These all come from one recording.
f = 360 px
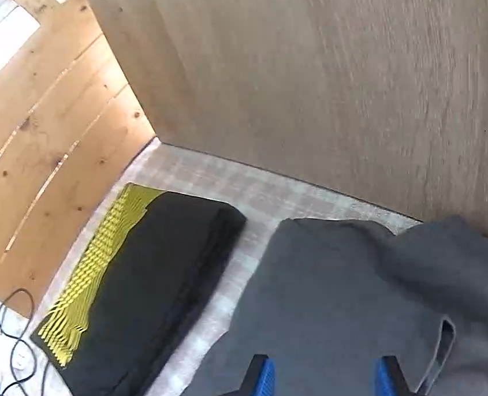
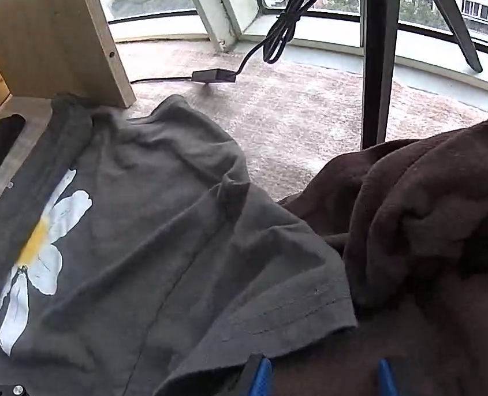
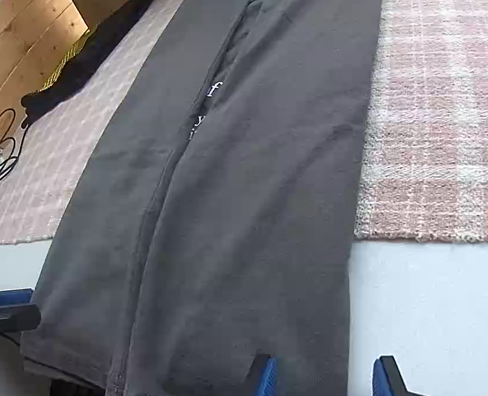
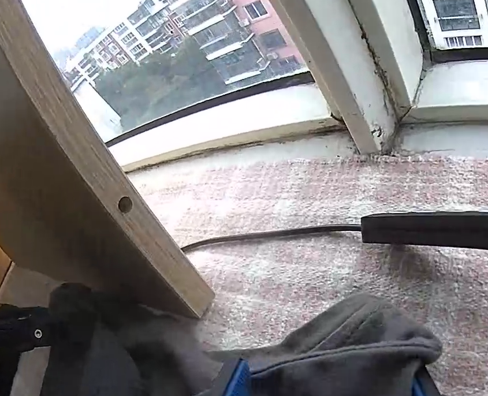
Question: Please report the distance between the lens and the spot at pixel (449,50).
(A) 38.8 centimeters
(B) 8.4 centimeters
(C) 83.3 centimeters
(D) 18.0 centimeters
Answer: D

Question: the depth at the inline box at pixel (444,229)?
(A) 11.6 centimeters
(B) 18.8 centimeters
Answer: A

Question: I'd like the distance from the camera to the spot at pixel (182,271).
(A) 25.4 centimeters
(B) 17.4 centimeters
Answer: B

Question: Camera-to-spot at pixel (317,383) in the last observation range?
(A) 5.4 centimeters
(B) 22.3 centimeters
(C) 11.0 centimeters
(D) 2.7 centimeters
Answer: C

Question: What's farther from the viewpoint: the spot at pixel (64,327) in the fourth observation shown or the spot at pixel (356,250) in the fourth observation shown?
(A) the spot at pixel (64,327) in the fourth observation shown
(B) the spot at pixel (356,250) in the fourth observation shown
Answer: A

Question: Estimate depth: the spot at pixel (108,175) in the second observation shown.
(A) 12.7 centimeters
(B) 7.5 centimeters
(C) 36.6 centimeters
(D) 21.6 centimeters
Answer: C

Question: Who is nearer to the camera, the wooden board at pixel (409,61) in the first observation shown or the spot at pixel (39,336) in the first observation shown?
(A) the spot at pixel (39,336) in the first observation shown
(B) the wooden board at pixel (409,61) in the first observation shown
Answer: B

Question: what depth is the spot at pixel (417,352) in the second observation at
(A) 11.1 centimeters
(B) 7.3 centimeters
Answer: A

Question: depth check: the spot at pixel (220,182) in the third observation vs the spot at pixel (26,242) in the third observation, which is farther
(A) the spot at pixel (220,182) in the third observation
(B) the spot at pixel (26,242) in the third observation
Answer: B

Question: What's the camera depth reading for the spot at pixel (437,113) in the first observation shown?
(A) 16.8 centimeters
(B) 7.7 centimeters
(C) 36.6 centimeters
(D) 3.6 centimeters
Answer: A

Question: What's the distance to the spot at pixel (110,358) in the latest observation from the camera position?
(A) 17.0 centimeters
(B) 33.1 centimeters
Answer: A

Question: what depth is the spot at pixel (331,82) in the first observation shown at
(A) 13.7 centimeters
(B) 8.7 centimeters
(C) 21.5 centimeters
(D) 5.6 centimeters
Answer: C

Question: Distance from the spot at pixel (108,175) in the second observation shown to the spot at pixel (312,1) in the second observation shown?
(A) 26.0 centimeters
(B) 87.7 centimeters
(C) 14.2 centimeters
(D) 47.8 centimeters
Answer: A

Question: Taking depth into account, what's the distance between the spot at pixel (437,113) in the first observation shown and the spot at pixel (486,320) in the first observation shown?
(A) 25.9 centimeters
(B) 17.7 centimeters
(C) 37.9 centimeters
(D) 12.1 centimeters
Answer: D

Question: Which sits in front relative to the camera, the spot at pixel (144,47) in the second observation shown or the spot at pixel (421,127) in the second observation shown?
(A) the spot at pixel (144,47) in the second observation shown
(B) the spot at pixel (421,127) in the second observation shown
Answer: B

